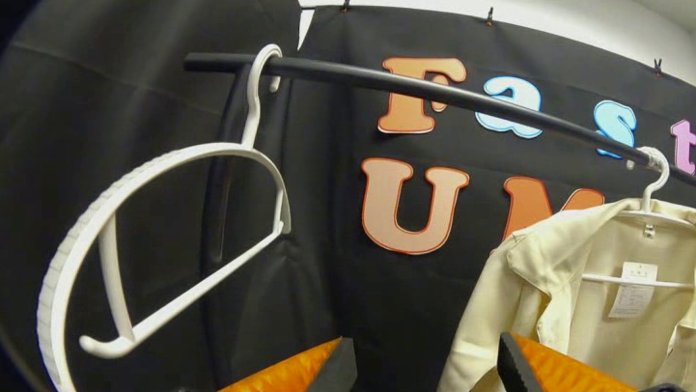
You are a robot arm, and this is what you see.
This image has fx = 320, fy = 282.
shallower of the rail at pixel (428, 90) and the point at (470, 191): The rail at pixel (428, 90)
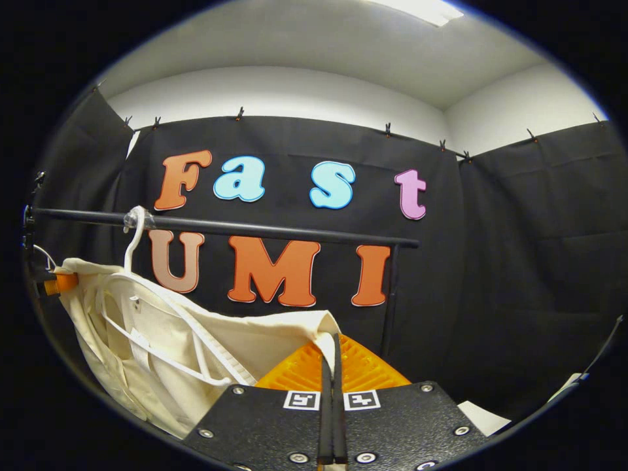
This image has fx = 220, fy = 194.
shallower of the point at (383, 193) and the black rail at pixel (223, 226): The black rail at pixel (223, 226)
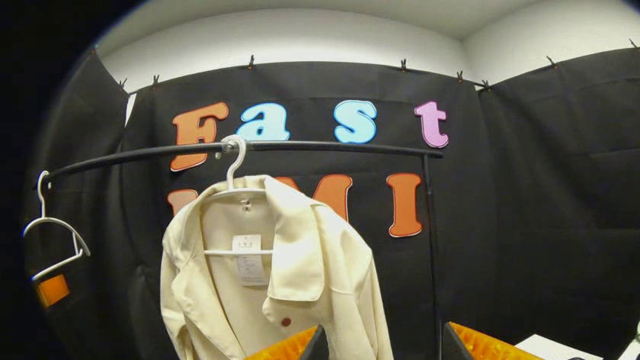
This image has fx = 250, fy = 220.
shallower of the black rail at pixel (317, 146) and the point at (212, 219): The point at (212, 219)
